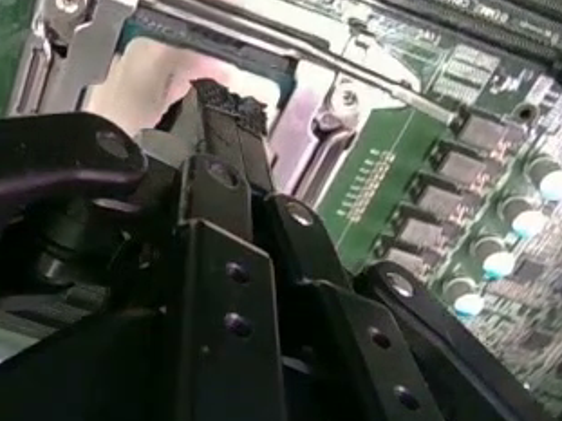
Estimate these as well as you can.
Comparing how far the spot at pixel (476, 280) and the spot at pixel (539, 62) are from the camera, the nearer is the spot at pixel (539, 62).
Seen from the camera, the spot at pixel (515, 56) lies at a depth of 6.9 in.
From where the picture was taken, the spot at pixel (477, 322) is about 8.7 in away.
The distance between the lens and the spot at pixel (429, 71) is 7.0 in.
The camera sees the spot at pixel (369, 55) at a depth of 6.8 in.
The real-world distance between the spot at pixel (476, 280) and the spot at pixel (131, 143) is approximately 5.1 in.
